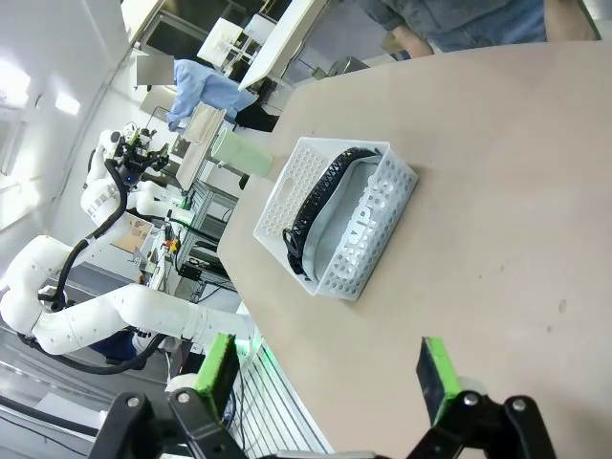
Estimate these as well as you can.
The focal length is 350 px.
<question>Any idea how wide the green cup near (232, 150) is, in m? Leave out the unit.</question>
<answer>0.081</answer>
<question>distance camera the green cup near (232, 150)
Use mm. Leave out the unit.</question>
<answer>888</answer>
